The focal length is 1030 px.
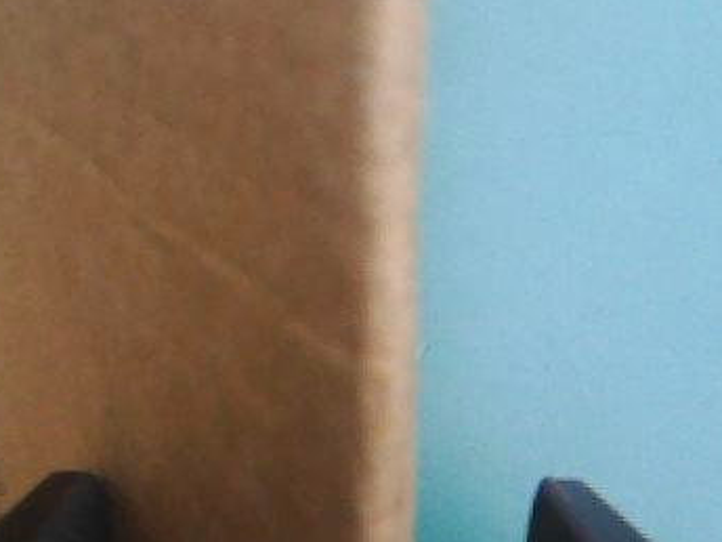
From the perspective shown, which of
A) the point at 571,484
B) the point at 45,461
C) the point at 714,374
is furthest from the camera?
the point at 714,374

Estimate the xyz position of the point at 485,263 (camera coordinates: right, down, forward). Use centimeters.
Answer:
(2.4, -0.1, 20.4)

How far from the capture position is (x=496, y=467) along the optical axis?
0.640 ft

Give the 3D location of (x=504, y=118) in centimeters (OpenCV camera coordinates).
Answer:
(2.9, -3.1, 21.1)

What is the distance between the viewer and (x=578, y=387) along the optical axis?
0.20 m

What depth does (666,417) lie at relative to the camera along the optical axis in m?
0.20

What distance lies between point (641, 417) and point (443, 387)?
3.7 centimetres

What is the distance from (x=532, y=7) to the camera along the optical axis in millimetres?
217

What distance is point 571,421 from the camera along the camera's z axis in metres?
0.20

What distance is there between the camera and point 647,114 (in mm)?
212

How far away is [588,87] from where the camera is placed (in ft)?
0.70

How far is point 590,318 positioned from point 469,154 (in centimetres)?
4.0

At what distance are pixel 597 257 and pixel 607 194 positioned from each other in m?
0.01

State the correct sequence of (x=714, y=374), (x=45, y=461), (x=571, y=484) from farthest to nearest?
1. (x=714, y=374)
2. (x=45, y=461)
3. (x=571, y=484)

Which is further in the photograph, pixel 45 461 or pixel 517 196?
pixel 517 196

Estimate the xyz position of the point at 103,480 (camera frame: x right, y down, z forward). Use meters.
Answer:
(-0.032, 0.026, 0.126)

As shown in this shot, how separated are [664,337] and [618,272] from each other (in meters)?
0.01

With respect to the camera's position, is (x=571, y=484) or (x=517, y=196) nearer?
(x=571, y=484)

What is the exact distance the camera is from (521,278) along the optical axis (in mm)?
203

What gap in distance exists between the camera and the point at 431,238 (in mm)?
204

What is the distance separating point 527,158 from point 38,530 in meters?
0.14

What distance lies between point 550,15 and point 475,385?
0.257 ft

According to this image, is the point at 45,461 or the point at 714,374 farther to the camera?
the point at 714,374
